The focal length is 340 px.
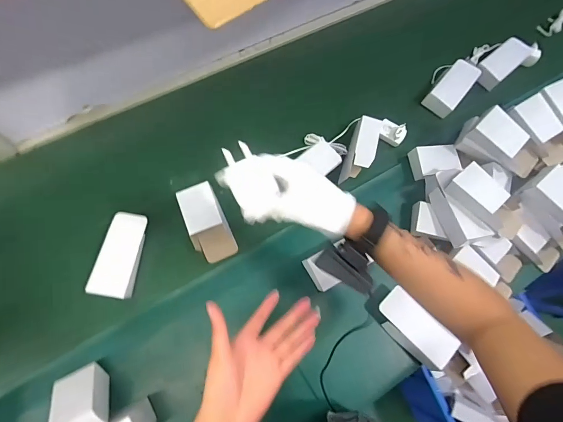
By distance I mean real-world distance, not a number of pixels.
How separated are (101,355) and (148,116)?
0.499 meters

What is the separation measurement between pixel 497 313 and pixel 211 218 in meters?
0.475

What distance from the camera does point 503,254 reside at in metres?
0.649

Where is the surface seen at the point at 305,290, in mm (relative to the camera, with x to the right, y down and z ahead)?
(49, 158, 694)

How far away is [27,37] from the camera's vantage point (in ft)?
1.943

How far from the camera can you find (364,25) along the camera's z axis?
91.3cm

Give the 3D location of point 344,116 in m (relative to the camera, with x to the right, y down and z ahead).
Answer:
(0.193, -0.289, 1.025)

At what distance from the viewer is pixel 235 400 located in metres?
0.355

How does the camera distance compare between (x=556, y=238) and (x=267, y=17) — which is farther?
(x=267, y=17)

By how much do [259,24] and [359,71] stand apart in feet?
1.081

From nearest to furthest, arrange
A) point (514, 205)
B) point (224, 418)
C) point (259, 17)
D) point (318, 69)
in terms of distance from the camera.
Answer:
point (224, 418), point (514, 205), point (259, 17), point (318, 69)

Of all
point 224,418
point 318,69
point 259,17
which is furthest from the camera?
point 318,69

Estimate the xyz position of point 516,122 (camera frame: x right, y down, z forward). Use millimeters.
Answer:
(453, -171, 631)

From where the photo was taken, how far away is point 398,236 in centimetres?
36.7

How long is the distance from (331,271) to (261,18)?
650mm

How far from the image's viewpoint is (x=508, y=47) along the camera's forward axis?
31.48 inches

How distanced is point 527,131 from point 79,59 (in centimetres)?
87.5

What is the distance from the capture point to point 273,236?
25.23 inches

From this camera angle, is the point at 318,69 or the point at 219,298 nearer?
the point at 219,298

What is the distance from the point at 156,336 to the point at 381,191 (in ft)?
1.711

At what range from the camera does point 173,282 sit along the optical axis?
0.664 m

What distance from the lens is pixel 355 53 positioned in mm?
957
